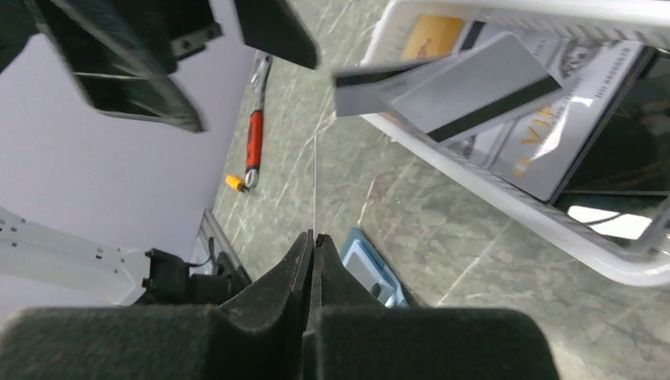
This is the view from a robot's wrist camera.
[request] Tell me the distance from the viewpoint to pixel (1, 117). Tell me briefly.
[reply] From where the picture was taken, pixel (1, 117) is about 0.638 m away.
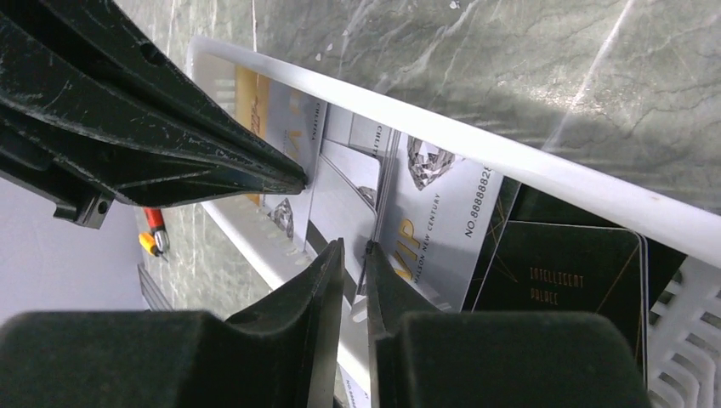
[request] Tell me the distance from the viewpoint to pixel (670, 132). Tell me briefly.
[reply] From where the picture was taken, pixel (670, 132) is about 0.093 m away.
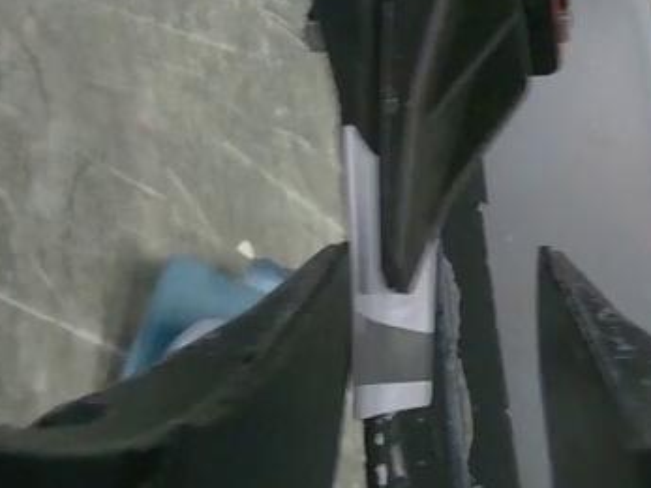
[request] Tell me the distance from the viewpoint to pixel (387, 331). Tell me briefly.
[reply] From where the picture was taken, pixel (387, 331) is about 0.183 m away.
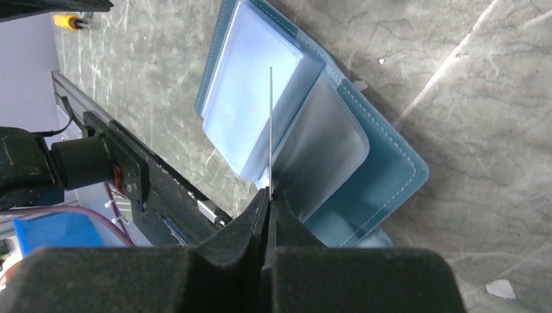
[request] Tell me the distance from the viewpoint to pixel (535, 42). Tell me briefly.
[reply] From where the picture was taken, pixel (535, 42) is about 0.098 m away.
